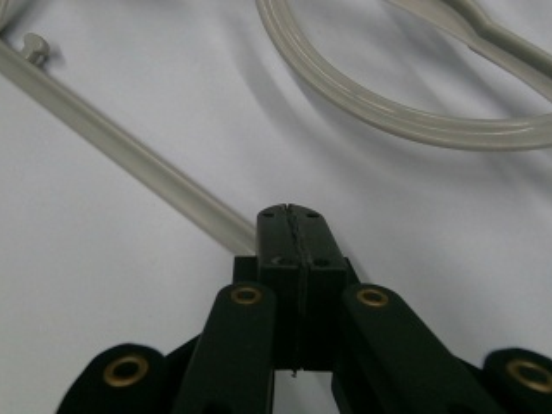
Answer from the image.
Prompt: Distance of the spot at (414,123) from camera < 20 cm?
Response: yes

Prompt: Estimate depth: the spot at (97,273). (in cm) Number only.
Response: 11.8

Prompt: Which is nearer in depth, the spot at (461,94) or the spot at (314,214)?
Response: spot at (314,214)

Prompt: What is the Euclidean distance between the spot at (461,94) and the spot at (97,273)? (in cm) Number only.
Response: 14.1

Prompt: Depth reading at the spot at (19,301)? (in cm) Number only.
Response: 11.6

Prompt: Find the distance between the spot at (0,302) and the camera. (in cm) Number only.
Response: 11.6

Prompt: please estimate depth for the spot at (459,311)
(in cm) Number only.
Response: 11.3

